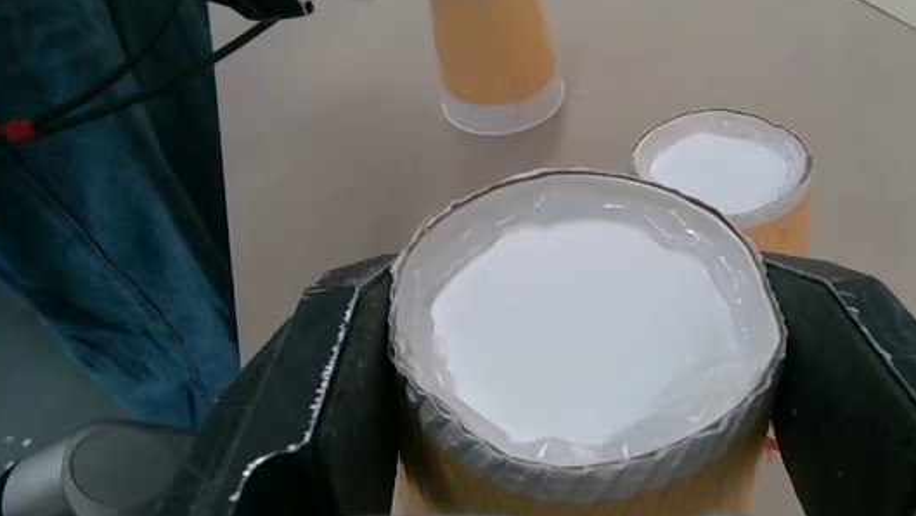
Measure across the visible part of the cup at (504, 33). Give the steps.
Real size ≈ 6.0 cm
Endpoints: (436, 42), (549, 28)
Size in pixels = √((549 − 436)² + (42 − 28)²) = 114 px
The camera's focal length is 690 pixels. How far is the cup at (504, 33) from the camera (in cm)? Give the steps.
Distance = focal length × real size / size in pixels = 690 × 6.0 / 114 = 36.3 cm
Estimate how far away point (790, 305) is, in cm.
8.6
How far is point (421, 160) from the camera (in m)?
0.365
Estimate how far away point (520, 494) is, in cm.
7.4
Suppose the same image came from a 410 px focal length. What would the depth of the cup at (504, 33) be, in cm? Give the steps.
Distance = focal length × real size / size in pixels = 410 × 6.0 / 114 = 21.6 cm
